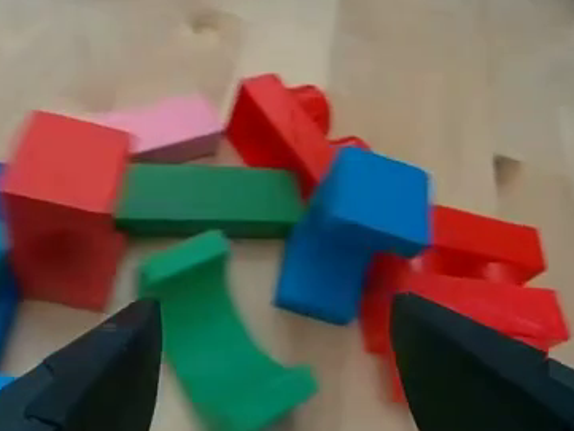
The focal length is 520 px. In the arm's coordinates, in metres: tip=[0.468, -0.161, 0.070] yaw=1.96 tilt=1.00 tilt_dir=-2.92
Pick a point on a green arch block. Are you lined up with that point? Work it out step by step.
Green arch block: pixel (244, 390)
Going straight down, the gripper lands at: (211, 403)
Offset right in the picture ≈ 0.008 m
Offset up in the picture ≈ 0.001 m
Picture right, in the arm's axes = (cos(yaw), sin(yaw)) = (cos(1.96), sin(1.96)) = (-0.379, 0.925)
Picture up, in the arm's axes = (-sin(yaw), cos(yaw)) = (-0.925, -0.379)
Move = offset right * picture right + offset up * picture up = 0.008 * (-0.379, 0.925) + 0.001 * (-0.925, -0.379) = (-0.004, 0.007) m
Goal = tip + move = (0.468, -0.161) + (-0.004, 0.007) = (0.464, -0.154) m
Length of the move = sqrt((-0.004)^2 + 0.007^2) = 0.008 m
Lined up (within 0.02 m)? 0.008 < 0.02, so yes
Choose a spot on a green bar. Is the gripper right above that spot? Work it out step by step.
Green bar: pixel (183, 199)
Going straight down, the gripper lands at: (211, 403)
Offset right in the picture ≈ -0.012 m
Offset up in the picture ≈ 0.074 m
Picture right, in the arm's axes = (cos(yaw), sin(yaw)) = (cos(1.96), sin(1.96)) = (-0.379, 0.925)
Picture up, in the arm's axes = (-sin(yaw), cos(yaw)) = (-0.925, -0.379)
Move = offset right * picture right + offset up * picture up = -0.012 * (-0.379, 0.925) + 0.074 * (-0.925, -0.379) = (-0.064, -0.039) m
Goal = tip + move = (0.468, -0.161) + (-0.064, -0.039) = (0.404, -0.200) m
Length of the move = sqrt((-0.064)^2 + (-0.039)^2) = 0.075 m
Lined up (within 0.02 m)? 0.075 >= 0.02, so no
